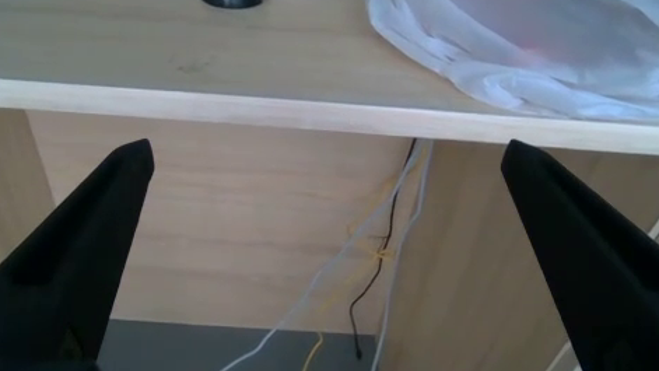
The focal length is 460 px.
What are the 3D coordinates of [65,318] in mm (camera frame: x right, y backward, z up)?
(-46, -76, -23)

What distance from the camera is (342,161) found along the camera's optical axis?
0.84 m

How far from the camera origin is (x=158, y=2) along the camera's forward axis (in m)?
0.36

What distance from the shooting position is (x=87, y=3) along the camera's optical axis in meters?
0.35

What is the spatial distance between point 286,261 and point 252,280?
0.344ft

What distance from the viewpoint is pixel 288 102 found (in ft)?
0.83

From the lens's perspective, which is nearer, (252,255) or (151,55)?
(151,55)

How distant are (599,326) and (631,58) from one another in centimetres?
19.2

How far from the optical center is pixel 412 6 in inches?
11.80

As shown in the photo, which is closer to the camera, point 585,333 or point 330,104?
point 585,333

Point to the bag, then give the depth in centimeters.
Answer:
(550, 9), 23.2 centimeters

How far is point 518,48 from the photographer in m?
0.26

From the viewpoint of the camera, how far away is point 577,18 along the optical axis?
227 millimetres

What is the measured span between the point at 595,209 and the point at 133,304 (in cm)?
117.5

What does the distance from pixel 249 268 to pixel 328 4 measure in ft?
2.41

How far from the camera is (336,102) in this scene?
0.26 m

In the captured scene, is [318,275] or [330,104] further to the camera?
[318,275]

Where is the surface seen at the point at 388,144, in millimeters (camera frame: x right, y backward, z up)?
(107, -828, 75)
